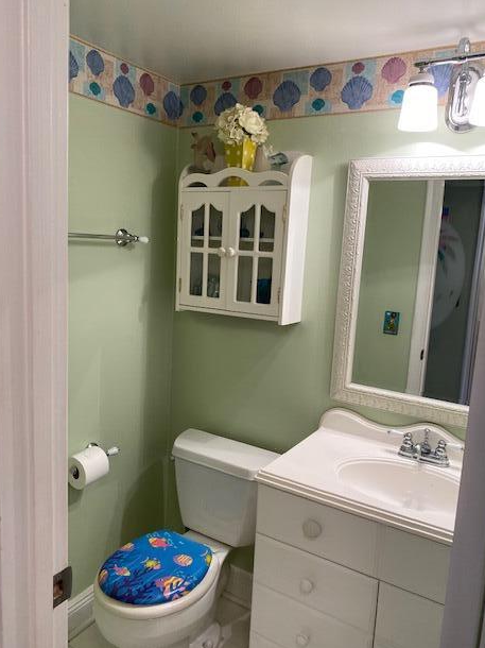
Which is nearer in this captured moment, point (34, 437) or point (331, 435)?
point (34, 437)

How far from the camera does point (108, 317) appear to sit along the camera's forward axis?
205 cm

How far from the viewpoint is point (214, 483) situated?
202cm

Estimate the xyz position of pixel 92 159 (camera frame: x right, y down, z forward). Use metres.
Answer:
(-0.55, -0.61, 1.88)

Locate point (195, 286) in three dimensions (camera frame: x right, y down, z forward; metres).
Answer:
(-0.19, -0.15, 2.09)

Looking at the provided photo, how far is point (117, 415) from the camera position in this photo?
216 centimetres

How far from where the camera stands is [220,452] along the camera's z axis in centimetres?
205

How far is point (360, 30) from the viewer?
1559 mm

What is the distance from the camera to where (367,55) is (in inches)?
69.5

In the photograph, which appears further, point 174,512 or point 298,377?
point 174,512

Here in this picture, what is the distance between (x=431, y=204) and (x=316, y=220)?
16.4 inches

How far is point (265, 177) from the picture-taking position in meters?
1.85

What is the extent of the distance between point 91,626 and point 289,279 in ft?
5.37

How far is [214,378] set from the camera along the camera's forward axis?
2.28 metres

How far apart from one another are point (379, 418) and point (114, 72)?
164 cm

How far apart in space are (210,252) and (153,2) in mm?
856

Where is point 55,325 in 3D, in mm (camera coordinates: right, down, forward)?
(-272, 2, 739)

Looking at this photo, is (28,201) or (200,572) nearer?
(28,201)

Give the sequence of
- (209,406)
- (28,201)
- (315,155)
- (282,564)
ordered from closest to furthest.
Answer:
(28,201) < (282,564) < (315,155) < (209,406)

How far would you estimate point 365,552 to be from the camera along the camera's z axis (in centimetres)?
148

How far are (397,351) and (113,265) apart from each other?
115cm

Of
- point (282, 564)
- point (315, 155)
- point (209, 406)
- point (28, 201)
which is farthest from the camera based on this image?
point (209, 406)

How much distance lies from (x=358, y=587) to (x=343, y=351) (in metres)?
0.80
